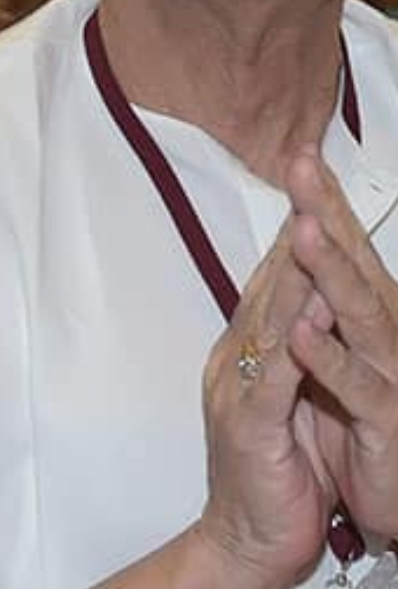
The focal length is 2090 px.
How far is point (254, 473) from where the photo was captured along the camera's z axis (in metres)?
1.10

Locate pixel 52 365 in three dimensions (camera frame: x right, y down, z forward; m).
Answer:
(-0.09, 0.04, 1.26)

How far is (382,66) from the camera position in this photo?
1.49 m

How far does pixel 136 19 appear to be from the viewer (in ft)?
4.45

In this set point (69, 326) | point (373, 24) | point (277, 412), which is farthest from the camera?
point (373, 24)

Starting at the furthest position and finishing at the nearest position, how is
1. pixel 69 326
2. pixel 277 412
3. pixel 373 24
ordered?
pixel 373 24 > pixel 69 326 > pixel 277 412

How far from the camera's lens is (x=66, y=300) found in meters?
1.28

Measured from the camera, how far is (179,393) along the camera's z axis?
1.27m

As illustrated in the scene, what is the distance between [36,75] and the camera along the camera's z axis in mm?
1381

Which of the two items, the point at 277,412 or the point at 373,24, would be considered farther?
the point at 373,24

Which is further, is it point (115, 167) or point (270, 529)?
point (115, 167)

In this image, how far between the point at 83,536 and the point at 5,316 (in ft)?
0.46

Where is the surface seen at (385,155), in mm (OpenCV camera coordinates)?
(127, -95, 1431)

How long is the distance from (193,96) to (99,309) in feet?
0.56

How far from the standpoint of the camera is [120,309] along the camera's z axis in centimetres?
129

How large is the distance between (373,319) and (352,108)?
40 centimetres

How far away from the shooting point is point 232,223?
1.36m

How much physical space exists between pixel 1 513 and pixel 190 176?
260mm

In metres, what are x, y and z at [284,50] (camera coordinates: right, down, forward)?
(0.06, -0.16, 1.35)

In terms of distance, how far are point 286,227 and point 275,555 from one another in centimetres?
18

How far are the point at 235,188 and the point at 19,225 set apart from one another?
151 millimetres

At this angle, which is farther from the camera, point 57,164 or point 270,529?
point 57,164

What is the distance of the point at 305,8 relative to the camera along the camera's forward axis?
1325 mm
